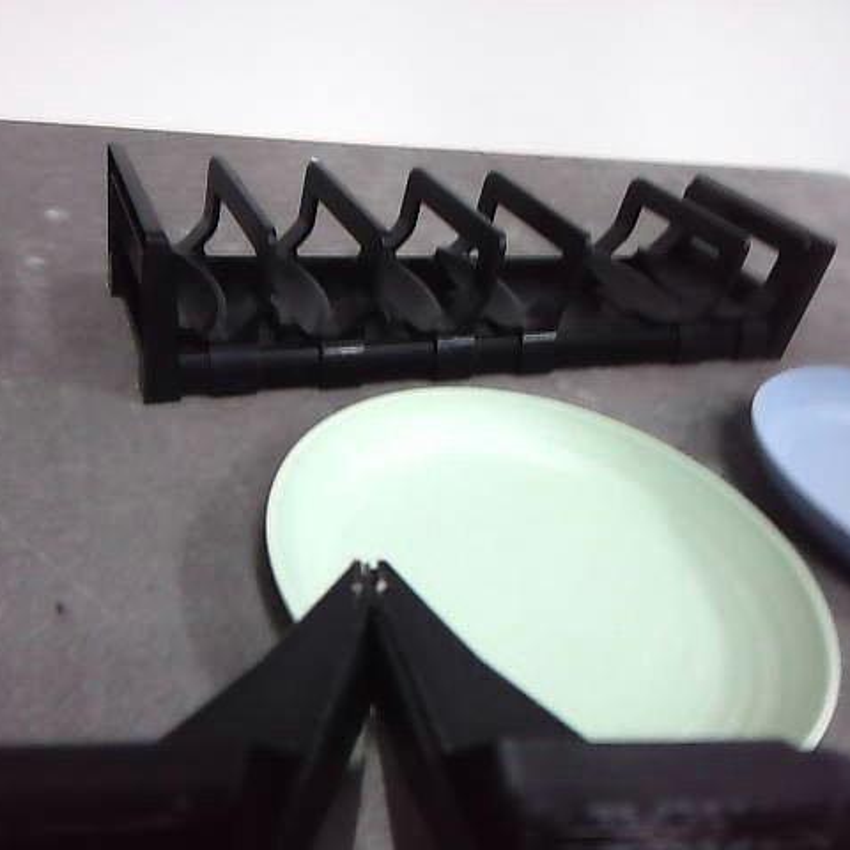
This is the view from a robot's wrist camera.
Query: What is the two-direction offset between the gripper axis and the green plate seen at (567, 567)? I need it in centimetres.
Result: It's 7.7 cm right and 8.9 cm down.
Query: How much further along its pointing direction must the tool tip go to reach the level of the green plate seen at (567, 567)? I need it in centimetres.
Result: Approx. 15.9 cm.
